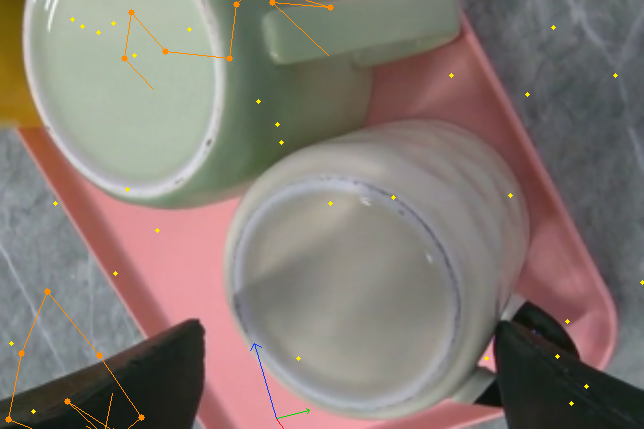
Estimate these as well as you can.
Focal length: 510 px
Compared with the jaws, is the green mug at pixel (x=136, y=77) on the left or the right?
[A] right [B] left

[B]

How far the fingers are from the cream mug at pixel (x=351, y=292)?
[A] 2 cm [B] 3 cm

[A]

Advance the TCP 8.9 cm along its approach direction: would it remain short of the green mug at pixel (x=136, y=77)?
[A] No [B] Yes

[A]

